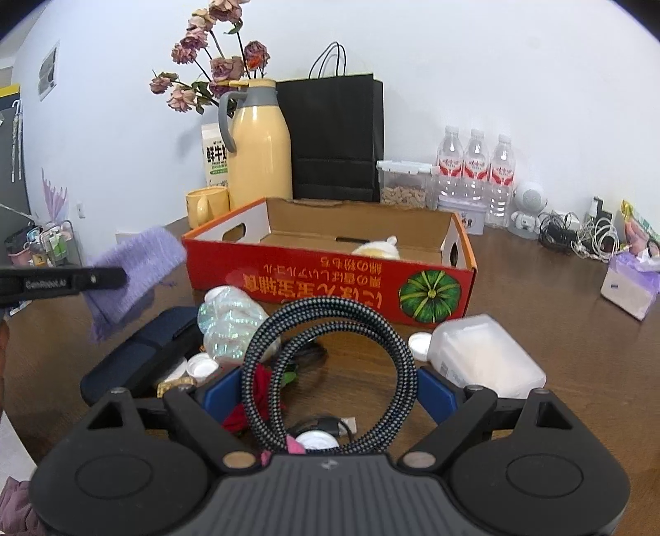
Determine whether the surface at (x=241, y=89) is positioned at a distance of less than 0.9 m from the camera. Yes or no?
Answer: Yes.
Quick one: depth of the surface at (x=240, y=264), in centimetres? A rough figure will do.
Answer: 32 cm.
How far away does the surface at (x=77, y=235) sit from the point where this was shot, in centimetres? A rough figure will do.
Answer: 134 cm.
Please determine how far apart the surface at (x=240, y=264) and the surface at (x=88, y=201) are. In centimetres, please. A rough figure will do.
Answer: 152 cm.
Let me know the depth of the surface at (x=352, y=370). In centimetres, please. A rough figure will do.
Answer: 25 cm.
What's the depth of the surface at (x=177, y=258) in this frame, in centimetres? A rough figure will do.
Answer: 25 cm.
